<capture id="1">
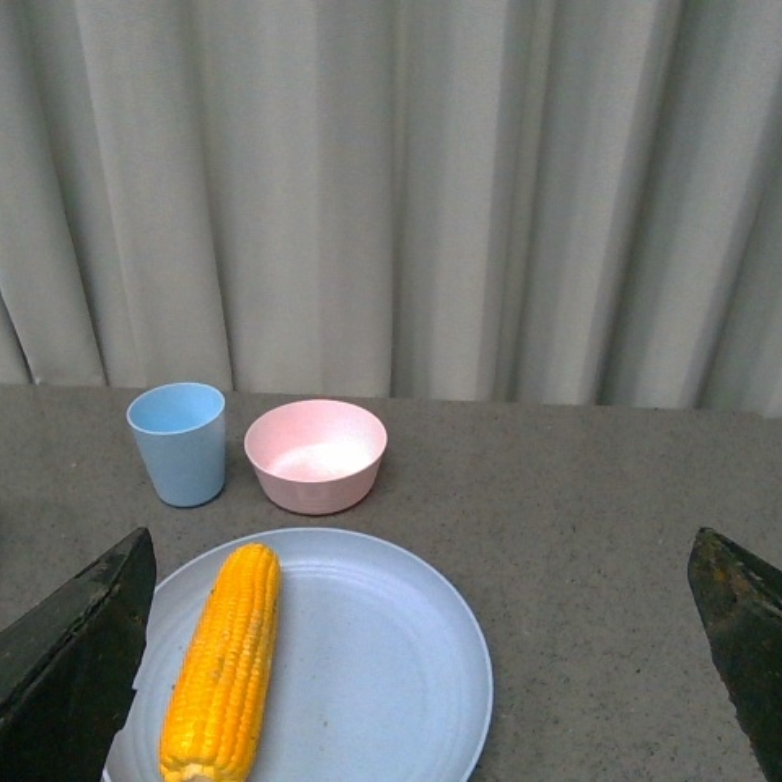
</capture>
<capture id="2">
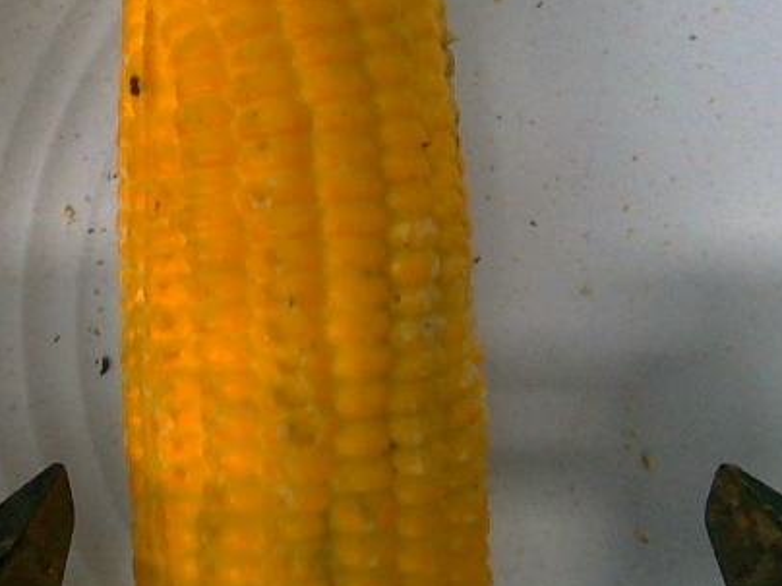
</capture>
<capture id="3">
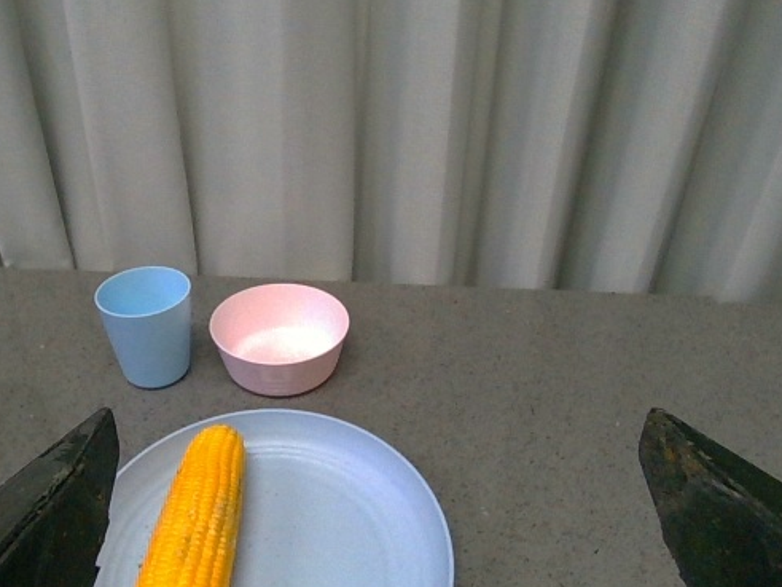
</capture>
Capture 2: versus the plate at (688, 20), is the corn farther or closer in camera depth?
closer
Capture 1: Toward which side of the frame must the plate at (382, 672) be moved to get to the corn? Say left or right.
left
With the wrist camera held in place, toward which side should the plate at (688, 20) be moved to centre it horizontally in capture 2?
left
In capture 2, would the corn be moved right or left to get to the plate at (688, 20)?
right
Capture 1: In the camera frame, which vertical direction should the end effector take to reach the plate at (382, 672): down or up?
down
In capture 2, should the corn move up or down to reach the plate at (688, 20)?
up
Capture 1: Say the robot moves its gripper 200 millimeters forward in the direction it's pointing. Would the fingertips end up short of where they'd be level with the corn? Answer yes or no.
No.
